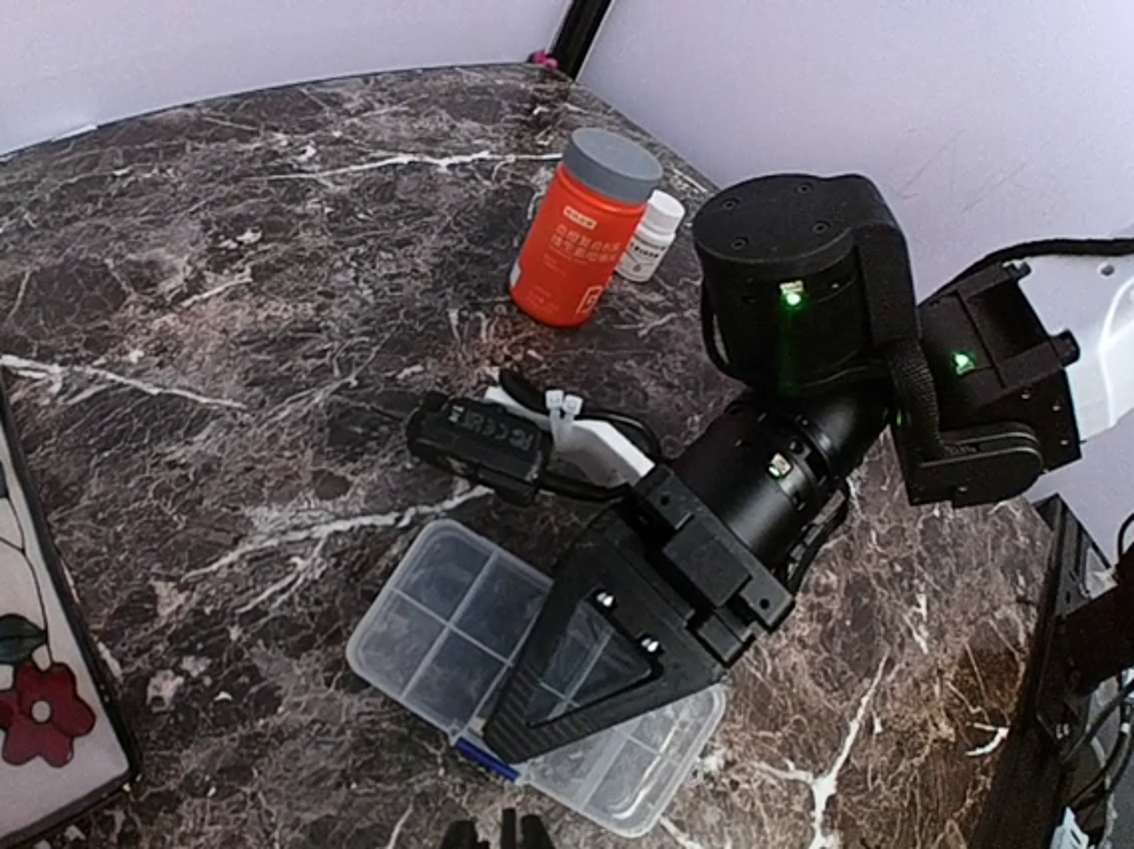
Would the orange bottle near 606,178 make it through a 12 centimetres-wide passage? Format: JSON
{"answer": true}
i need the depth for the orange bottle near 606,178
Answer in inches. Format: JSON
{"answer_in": 12.2}
